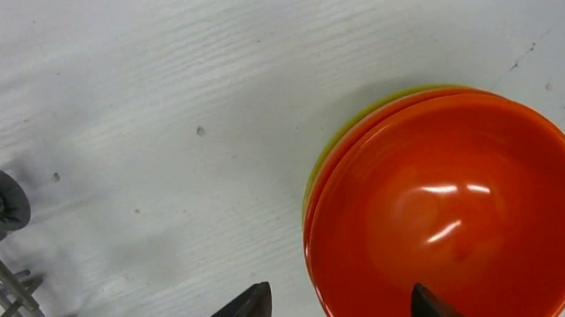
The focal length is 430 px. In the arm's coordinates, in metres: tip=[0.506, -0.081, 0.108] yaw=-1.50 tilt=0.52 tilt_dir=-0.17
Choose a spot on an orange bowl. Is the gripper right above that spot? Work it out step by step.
Orange bowl: at (463, 198)
Spot straight below the gripper: (328, 242)
Gap right in the image ≈ 0.066 m
Gap up in the image ≈ 0.007 m
Image right, in the arm's axes = (cos(yaw), sin(yaw)) = (cos(-1.50), sin(-1.50)) = (0.071, -0.997)
Image up, in the arm's axes = (-sin(yaw), cos(yaw)) = (0.997, 0.071)
Move = gap right × image right + gap up × image up = 0.066 × (0.071, -0.997) + 0.007 × (0.997, 0.071) = (0.012, -0.065) m
Goal = tip + move = (0.506, -0.081) + (0.012, -0.065) = (0.518, -0.146) m
Length of the move = √(0.012² + (-0.065)²) = 0.066 m
Lined up (within 0.02 m)? 0.066 ≥ 0.02, so no
